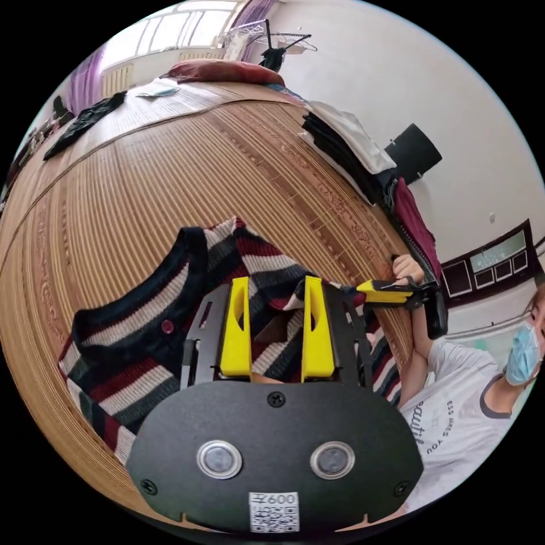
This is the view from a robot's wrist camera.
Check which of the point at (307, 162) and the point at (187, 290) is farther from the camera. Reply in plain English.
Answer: That's the point at (307, 162).
